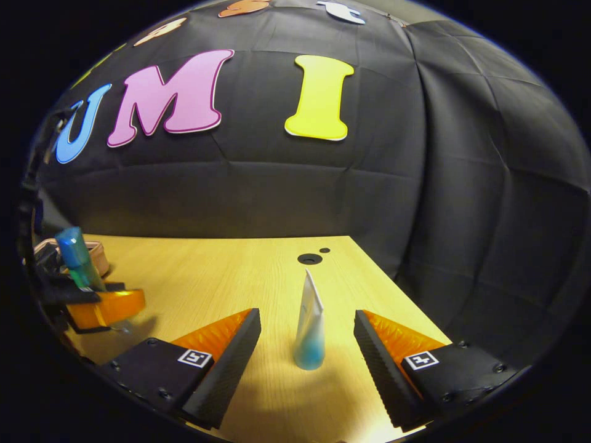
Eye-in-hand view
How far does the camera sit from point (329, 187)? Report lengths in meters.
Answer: 0.507 meters
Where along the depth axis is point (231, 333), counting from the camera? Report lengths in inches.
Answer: 4.0 inches
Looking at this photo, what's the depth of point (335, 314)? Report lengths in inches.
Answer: 10.0 inches
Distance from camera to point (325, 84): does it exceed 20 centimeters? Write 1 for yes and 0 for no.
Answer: 1
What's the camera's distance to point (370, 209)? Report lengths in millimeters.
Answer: 551 millimeters
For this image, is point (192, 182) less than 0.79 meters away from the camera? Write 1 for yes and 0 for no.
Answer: 1
